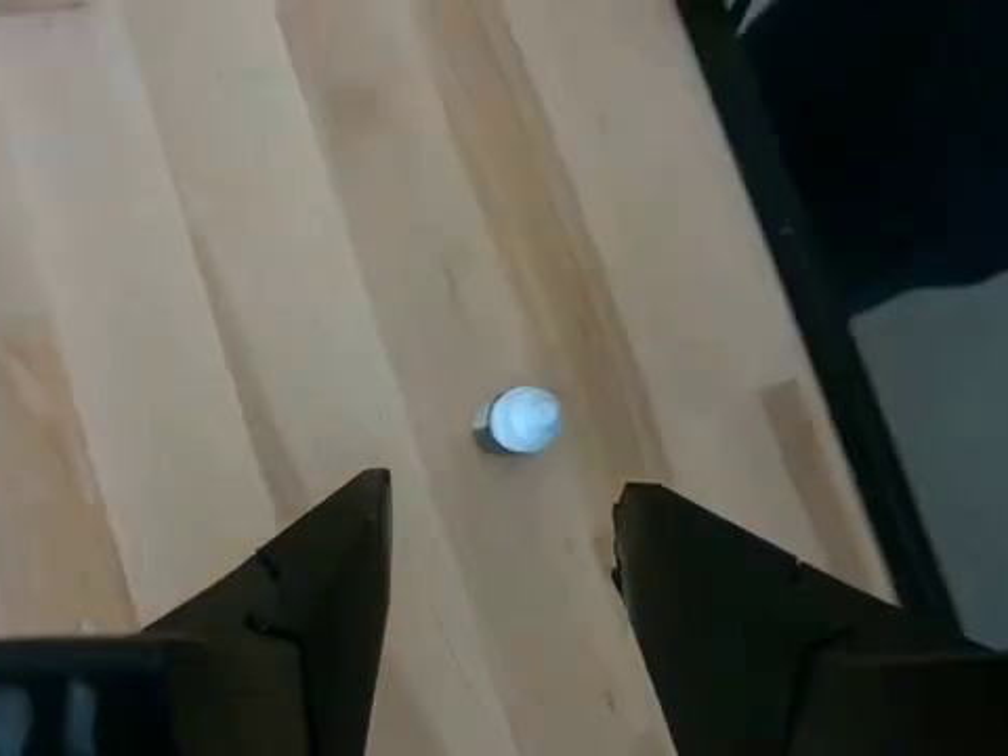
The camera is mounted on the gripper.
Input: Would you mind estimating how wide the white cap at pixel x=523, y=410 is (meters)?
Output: 0.018 m.
